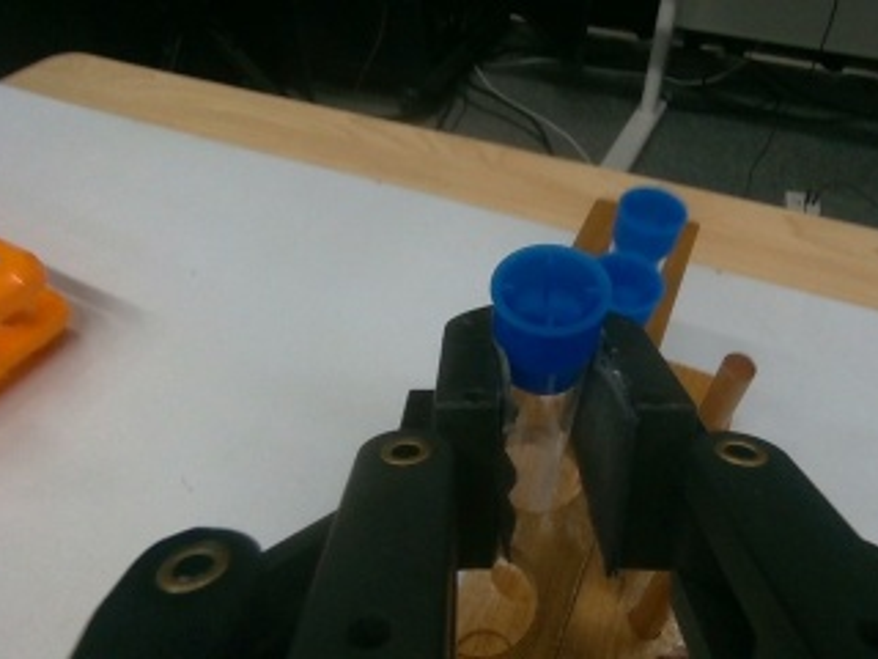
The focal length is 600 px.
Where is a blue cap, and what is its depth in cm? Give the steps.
Position in the image: (651, 212)
Edge pixels: (618, 212), (677, 233)
Size in pixels = √((677 - 618)² + (233 - 212)²) = 63 px
Real size ≈ 1.5 cm
Depth = focal length · real size / size in pixels = 600 · 1.5 / 63 = 14.3 cm
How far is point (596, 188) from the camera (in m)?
0.387
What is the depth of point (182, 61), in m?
1.414
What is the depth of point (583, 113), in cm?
166.3
